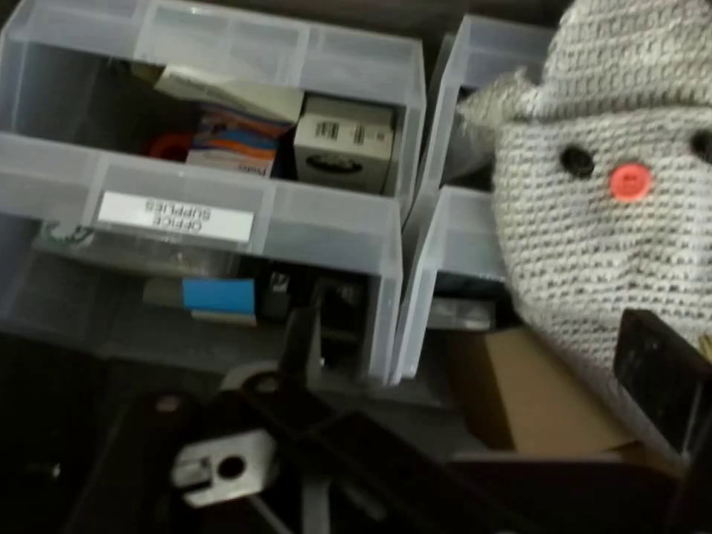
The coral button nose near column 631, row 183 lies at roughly 0.27 m from the camera.
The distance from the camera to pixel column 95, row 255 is 0.39 m.
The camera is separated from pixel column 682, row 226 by 0.27 m.
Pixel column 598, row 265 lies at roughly 0.28 m from the camera.
